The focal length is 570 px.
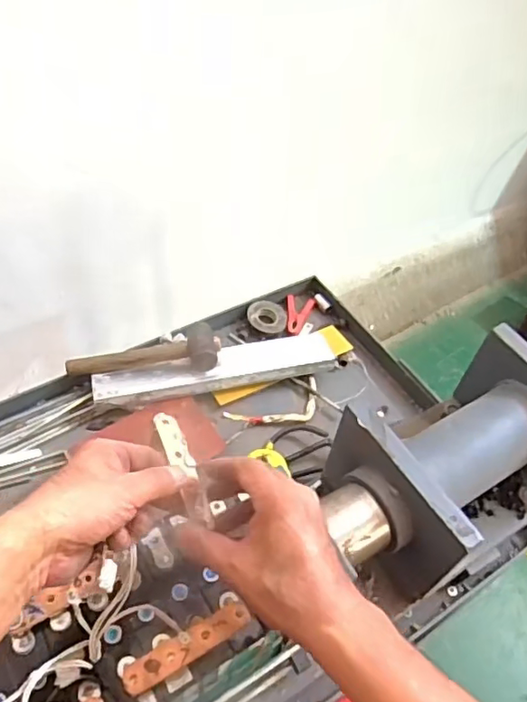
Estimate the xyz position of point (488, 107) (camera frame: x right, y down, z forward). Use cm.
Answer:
(72.5, -78.6, 187.0)

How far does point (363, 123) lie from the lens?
174.8 centimetres

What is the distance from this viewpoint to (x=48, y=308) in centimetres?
144.6

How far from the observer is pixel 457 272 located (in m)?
2.16

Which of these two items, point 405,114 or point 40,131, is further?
point 405,114

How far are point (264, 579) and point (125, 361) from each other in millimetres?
631

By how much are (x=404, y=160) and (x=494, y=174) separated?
0.42 metres

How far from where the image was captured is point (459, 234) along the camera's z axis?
2.13m

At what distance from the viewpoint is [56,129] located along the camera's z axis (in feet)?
4.25

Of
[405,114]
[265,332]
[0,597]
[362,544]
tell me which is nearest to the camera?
[0,597]

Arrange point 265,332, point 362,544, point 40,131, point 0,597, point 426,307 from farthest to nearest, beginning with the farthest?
point 426,307 → point 40,131 → point 265,332 → point 362,544 → point 0,597

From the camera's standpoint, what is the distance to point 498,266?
223.7 centimetres

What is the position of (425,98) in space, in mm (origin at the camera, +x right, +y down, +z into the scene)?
(496, -773, 1778)

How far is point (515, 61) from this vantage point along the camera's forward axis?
178.7 cm

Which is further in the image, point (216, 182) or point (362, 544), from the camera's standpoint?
point (216, 182)

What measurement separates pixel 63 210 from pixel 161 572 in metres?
1.08

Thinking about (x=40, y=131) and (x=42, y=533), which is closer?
(x=42, y=533)

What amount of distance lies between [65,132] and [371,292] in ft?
3.69

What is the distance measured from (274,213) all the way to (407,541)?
1.26m

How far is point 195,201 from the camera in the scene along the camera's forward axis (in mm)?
1562

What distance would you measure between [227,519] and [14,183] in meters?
1.08

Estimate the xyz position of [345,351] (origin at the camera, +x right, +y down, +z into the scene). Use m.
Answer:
(0.151, 0.002, 1.059)

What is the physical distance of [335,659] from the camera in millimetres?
348
